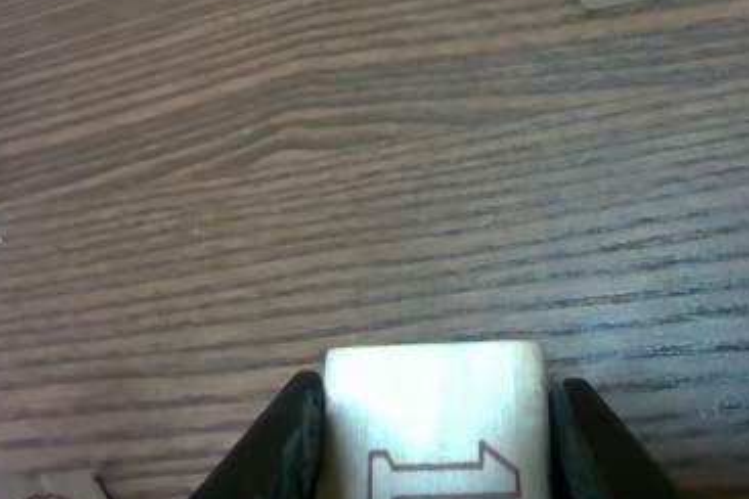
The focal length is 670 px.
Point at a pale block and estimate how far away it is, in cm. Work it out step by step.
Location: (436, 407)
Opposite edges: (326, 440), (547, 440)
Size in the image = 547 - 326 = 221 px
Actual size ≈ 2.7 cm
Distance from the camera = focal length · actual size / size in the image = 670 · 2.7 / 221 = 8.2 cm
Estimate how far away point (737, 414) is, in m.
0.102
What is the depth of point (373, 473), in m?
0.079
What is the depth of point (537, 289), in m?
0.118
